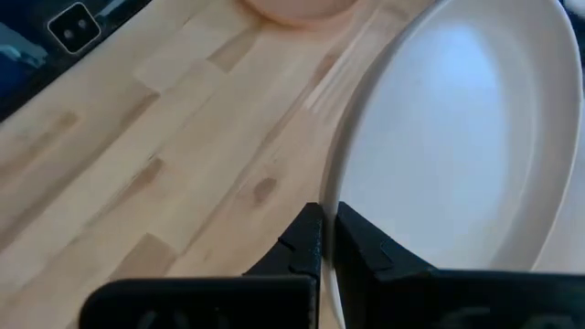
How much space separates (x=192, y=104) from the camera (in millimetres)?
335

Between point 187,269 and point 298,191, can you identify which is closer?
point 187,269

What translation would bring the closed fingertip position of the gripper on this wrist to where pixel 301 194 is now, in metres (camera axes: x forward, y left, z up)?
(0.217, 0.007, -0.013)

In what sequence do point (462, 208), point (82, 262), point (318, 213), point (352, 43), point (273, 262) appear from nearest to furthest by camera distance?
point (273, 262) < point (318, 213) < point (462, 208) < point (82, 262) < point (352, 43)

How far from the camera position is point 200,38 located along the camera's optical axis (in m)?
0.361

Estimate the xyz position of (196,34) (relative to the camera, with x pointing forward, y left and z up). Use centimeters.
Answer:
(36.2, 12.4, 16.1)

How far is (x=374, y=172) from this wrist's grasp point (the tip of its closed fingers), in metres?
0.031

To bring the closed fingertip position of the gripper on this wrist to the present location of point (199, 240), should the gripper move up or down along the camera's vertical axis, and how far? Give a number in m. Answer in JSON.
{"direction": "down", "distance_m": 0.056}

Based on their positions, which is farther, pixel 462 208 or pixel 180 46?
pixel 180 46

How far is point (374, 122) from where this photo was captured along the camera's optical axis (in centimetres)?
12.0

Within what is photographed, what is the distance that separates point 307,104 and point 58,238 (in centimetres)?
28.8

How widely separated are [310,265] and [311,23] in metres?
0.386

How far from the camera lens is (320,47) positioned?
1.269 feet

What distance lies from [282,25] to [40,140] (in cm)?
30.2

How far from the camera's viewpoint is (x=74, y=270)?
27.0 centimetres

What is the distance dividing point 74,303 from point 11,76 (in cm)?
24.1

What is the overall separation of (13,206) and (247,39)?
11.78 inches

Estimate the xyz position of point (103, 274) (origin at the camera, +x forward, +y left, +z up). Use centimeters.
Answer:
(27.3, 18.1, -10.1)

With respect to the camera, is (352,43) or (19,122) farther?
(352,43)

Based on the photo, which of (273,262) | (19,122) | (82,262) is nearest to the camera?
(273,262)

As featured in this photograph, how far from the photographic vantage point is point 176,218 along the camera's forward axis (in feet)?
0.976

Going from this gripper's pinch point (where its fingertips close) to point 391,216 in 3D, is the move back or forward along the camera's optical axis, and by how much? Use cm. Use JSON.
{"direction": "forward", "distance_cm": 2.7}

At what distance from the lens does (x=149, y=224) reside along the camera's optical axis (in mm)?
292

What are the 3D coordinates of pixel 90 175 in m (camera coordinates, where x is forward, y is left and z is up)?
(0.296, 0.208, -0.009)

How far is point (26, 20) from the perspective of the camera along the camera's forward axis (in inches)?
11.10

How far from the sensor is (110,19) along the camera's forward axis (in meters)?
0.339

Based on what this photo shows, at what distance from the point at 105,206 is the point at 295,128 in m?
0.213
